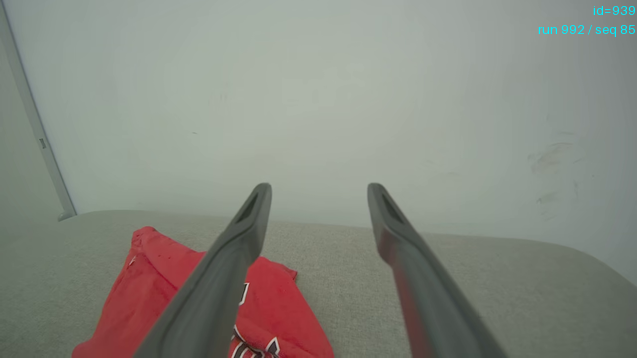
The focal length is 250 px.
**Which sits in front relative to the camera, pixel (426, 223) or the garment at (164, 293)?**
the garment at (164, 293)

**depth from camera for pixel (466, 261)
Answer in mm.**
roughly 353 mm

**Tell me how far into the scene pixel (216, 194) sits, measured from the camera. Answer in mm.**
roughly 696 mm

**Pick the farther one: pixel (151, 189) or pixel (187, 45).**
pixel (151, 189)

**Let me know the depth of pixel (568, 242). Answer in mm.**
roughly 536 mm

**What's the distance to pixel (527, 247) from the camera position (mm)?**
roughly 389 mm

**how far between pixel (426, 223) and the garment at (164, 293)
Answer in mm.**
roughly 547 mm

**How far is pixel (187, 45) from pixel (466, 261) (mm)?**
roughly 733 mm

